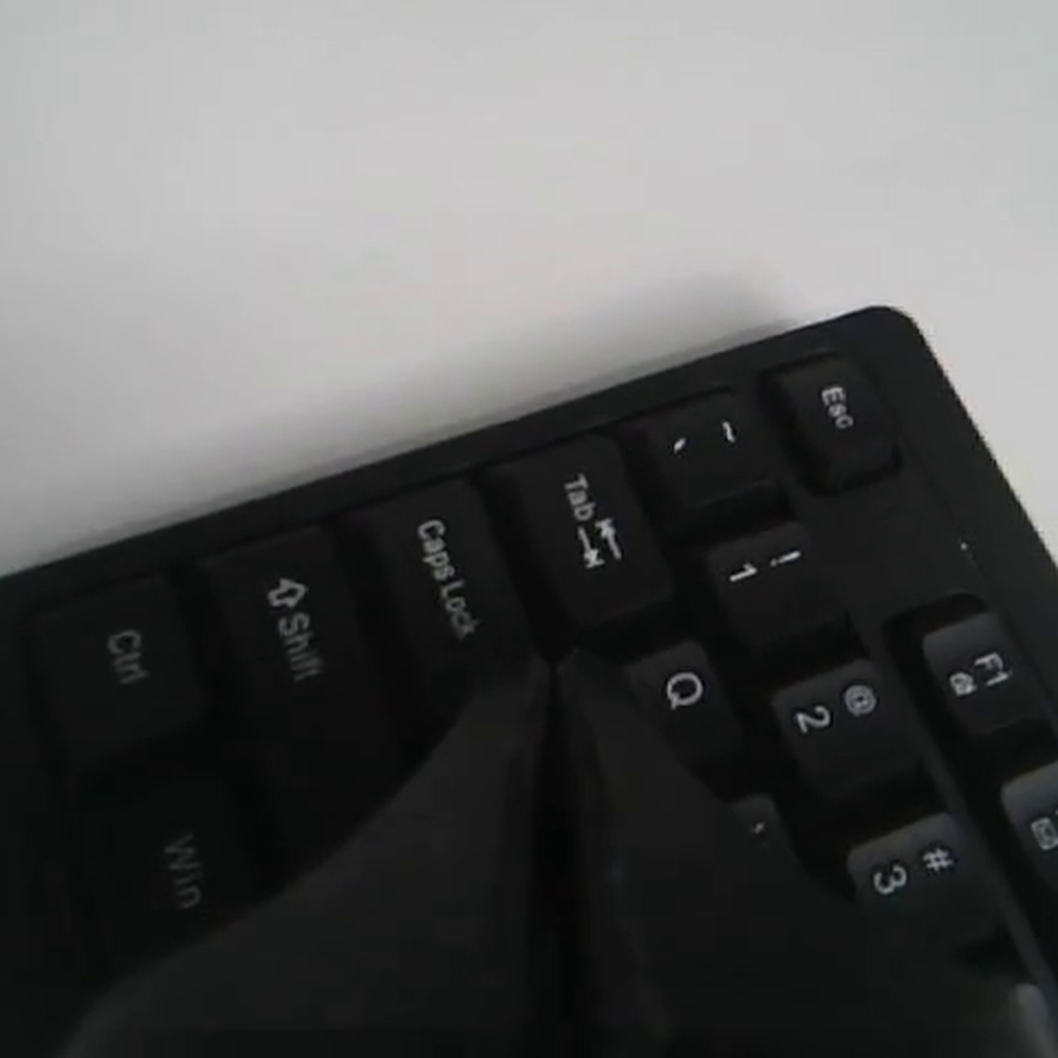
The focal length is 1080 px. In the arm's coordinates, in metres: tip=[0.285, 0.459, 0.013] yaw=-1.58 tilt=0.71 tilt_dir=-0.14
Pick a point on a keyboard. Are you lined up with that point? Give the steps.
Keyboard: at (781, 527)
Going straight down, the gripper lands at: (525, 802)
Gap right in the image ≈ 0.030 m
Gap up in the image ≈ 0.033 m
Image right, in the arm's axes = (cos(yaw), sin(yaw)) = (cos(-1.58), sin(-1.58)) = (-0.009, -1.000)
Image up, in the arm's axes = (-sin(yaw), cos(yaw)) = (1.000, -0.009)
Move = gap right · image right + gap up · image up = 0.030 · (-0.009, -1.000) + 0.033 · (1.000, -0.009) = (0.033, -0.030) m
New position = tip + move = (0.285, 0.459) + (0.033, -0.030) = (0.318, 0.429) m
Length of the move = √(0.033² + (-0.030)²) = 0.045 m
Lined up (within 0.02 m)? 0.045 ≥ 0.02, so no
